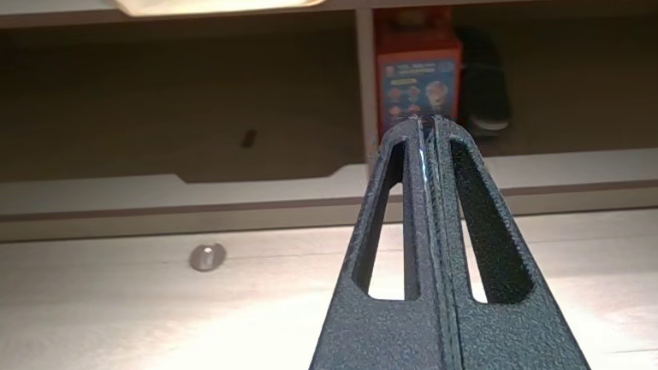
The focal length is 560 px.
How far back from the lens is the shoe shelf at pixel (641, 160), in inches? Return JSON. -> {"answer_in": 35.1}
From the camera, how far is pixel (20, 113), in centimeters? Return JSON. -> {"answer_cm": 112.8}
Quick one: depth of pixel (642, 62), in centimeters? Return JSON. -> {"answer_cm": 106.4}
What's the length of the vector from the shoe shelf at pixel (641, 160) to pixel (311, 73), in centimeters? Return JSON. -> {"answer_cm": 63.7}
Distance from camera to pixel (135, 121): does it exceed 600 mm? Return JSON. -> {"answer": true}
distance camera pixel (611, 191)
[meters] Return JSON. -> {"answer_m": 0.882}
